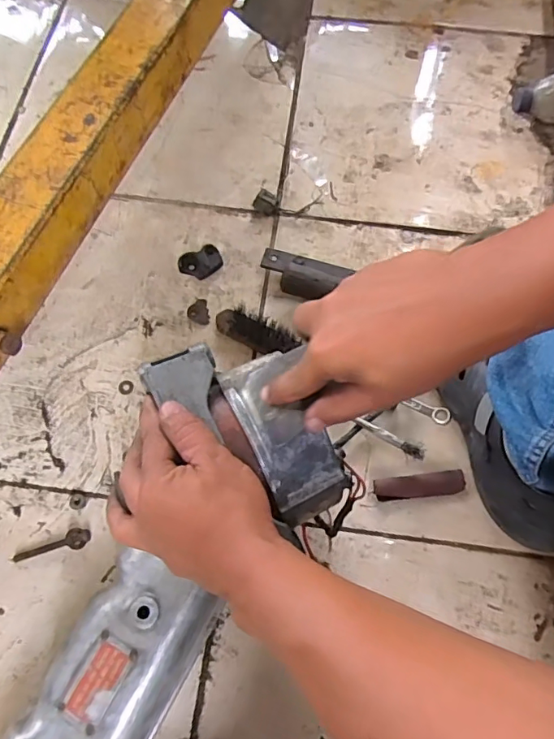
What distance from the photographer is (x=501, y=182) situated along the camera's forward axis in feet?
2.399

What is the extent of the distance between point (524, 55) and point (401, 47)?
7.85 inches

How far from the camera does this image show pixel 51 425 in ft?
1.917

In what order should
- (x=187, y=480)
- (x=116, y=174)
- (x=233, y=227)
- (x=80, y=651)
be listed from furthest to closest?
1. (x=233, y=227)
2. (x=116, y=174)
3. (x=80, y=651)
4. (x=187, y=480)

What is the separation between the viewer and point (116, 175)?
57.7cm

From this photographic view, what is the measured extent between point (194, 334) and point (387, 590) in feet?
1.207

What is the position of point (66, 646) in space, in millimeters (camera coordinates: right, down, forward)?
(-185, 244, 449)

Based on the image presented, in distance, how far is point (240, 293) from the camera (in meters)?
0.658

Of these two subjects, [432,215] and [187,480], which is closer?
[187,480]

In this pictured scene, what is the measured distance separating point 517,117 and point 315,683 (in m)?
0.835

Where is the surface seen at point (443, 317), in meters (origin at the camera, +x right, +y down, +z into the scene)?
(0.084, -0.027, 0.258)

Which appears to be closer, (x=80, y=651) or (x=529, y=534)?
(x=80, y=651)

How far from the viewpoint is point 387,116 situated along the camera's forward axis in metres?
0.778

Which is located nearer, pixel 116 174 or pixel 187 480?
pixel 187 480

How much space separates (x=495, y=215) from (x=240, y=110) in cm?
40.6

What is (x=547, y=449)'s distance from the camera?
435 millimetres

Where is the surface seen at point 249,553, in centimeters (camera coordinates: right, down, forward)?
(-1.5, 10.0, 27.8)

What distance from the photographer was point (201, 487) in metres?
0.306

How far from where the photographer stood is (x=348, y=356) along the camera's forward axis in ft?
0.913

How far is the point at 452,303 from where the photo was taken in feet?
0.840

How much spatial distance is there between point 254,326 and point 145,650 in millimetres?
350

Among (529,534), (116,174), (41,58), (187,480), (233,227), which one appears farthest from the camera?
(41,58)

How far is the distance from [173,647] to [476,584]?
0.316 meters
